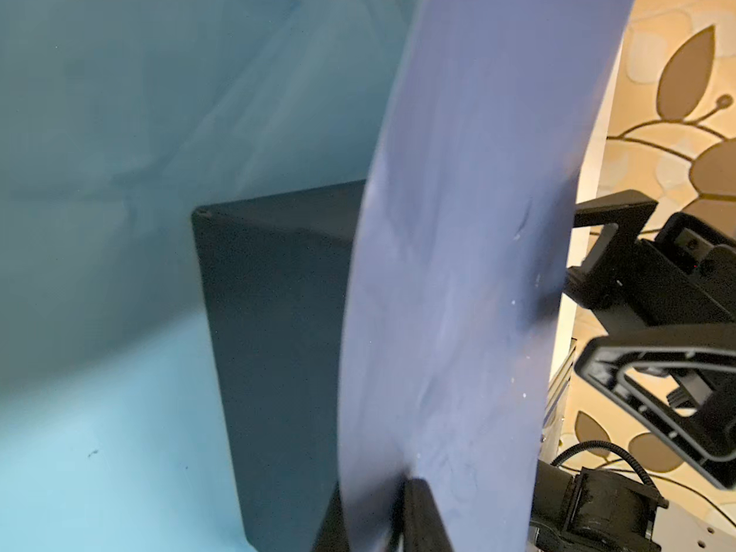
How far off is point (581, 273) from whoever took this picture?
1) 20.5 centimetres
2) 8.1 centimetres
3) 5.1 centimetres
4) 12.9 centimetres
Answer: 1
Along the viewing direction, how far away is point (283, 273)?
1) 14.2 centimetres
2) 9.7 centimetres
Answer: 2
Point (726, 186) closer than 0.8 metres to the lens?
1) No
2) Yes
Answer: 2
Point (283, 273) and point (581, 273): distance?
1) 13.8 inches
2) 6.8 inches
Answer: 2
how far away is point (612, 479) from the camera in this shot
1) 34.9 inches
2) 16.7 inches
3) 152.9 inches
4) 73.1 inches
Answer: 2
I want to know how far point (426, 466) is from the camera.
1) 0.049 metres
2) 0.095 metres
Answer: 2
